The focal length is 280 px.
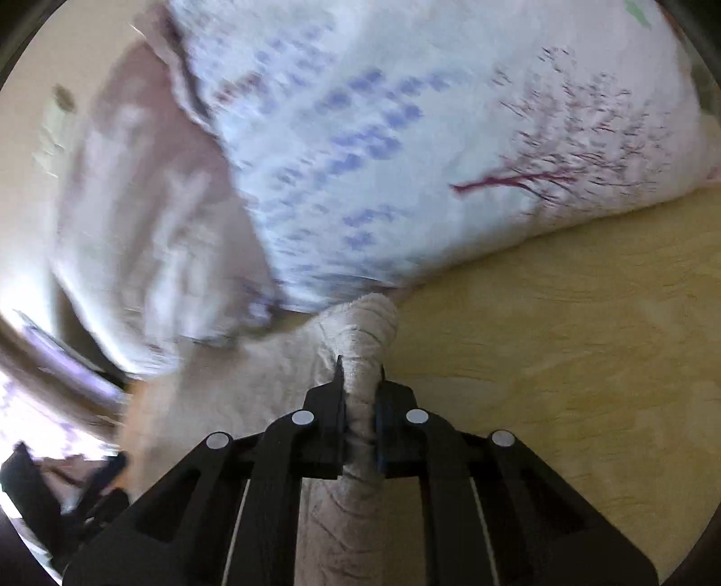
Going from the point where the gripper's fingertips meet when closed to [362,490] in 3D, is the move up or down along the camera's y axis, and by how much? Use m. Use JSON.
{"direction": "down", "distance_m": 0.038}

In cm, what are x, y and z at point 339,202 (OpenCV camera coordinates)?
(-1.1, -5.0, 14.9)

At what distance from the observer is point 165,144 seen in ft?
0.570

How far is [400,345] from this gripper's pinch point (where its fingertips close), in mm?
51

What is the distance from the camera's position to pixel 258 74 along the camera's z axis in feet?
0.400

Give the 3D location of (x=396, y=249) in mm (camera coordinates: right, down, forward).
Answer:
(20, -25, 155)

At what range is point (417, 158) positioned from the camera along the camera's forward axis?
4.74 inches

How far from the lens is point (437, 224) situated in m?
0.139

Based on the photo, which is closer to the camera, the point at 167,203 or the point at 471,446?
the point at 471,446

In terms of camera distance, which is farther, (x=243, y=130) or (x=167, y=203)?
(x=167, y=203)

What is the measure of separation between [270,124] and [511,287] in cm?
17.6

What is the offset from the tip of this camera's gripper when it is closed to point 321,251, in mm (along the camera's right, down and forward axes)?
(-25, -63, 43)

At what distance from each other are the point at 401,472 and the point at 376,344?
6.3 cm

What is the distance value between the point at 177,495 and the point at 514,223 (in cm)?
17.7

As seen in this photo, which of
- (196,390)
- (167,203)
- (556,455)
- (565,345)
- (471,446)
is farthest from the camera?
(196,390)

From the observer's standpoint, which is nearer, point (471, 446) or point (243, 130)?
point (471, 446)

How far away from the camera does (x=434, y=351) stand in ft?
0.526

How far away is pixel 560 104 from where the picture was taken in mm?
79

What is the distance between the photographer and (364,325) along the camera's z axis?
0.429ft

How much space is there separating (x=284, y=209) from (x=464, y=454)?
0.161m

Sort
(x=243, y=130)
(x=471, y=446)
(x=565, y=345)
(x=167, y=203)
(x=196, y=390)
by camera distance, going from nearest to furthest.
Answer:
(x=471, y=446), (x=565, y=345), (x=243, y=130), (x=167, y=203), (x=196, y=390)

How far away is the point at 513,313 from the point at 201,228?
0.255 meters

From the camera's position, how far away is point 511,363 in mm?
131

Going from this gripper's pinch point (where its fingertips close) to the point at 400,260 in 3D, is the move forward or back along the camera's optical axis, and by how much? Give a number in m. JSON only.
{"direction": "forward", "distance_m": 0.031}

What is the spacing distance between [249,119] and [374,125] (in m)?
0.087

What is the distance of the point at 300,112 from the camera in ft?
0.414

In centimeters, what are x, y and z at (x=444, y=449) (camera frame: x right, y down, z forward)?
(2.2, 4.1, 6.3)
